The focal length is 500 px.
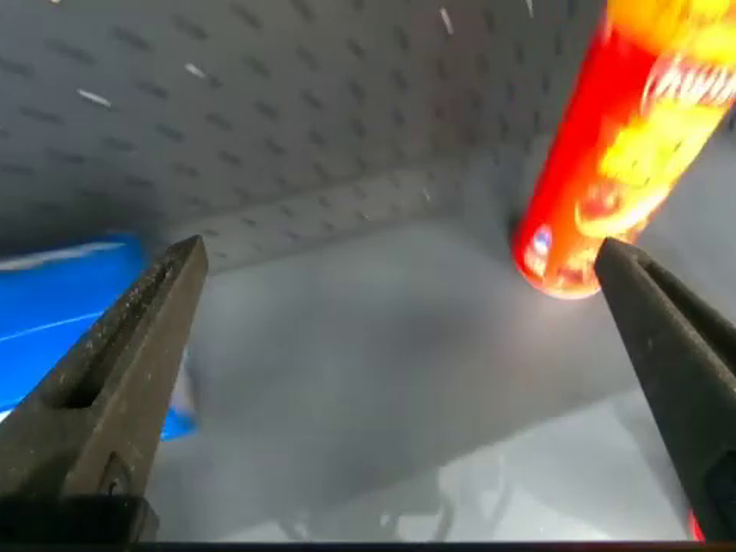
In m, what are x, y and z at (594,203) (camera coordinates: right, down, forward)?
(0.116, -0.037, 0.258)

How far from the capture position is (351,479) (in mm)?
256

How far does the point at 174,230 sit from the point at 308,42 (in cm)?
14.1

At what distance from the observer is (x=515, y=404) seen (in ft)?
0.922

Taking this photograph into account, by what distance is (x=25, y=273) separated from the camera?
0.744ft

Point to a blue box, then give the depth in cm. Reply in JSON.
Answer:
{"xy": [9, 345], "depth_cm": 20.8}

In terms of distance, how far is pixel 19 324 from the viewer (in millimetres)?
212

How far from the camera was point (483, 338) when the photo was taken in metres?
0.304

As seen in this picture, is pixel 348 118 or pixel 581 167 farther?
pixel 348 118

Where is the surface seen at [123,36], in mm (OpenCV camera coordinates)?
(-106, -104, 216)

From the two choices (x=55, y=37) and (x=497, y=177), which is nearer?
(x=55, y=37)

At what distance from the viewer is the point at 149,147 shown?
0.862ft

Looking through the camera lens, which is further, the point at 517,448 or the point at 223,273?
the point at 223,273

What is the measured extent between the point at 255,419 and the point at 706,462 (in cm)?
22.8

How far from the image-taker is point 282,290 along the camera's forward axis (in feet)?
1.052

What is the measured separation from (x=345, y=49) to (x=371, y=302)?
146 mm

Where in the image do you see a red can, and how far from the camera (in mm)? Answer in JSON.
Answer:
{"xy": [624, 138], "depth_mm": 227}

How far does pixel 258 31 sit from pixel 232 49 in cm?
1.5

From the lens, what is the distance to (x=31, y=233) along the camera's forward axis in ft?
0.905
